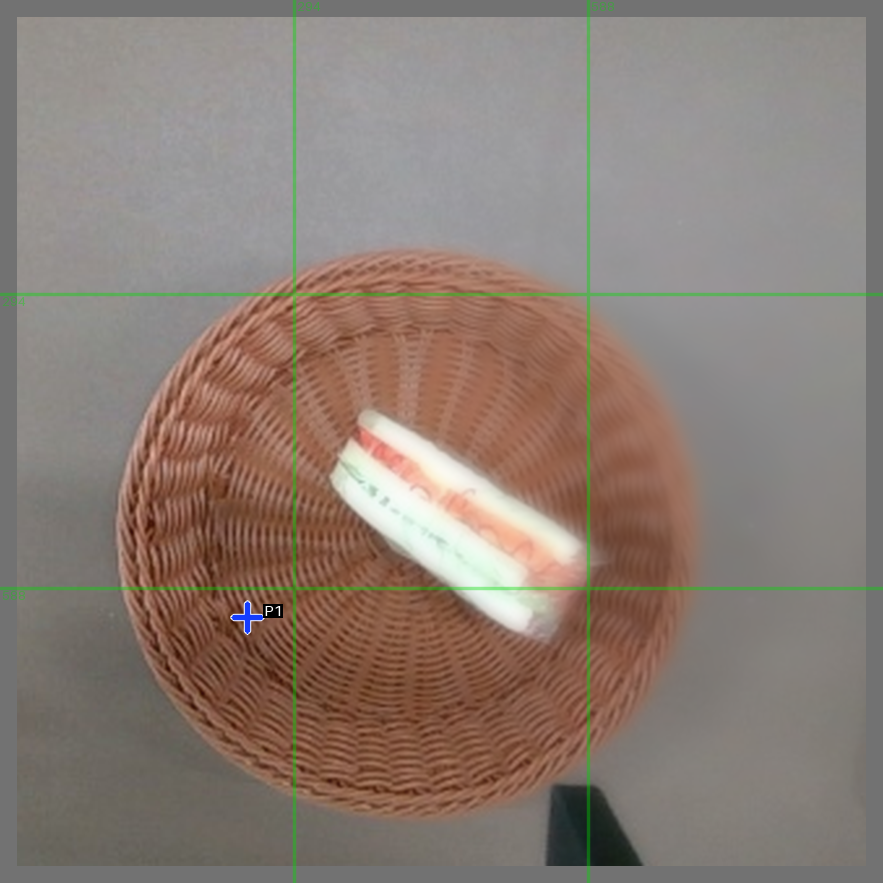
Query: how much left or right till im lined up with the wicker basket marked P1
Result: Maybe 3.4 cm to the left.
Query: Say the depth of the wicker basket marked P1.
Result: The wicker basket marked P1 sits about 56.7 cm away.
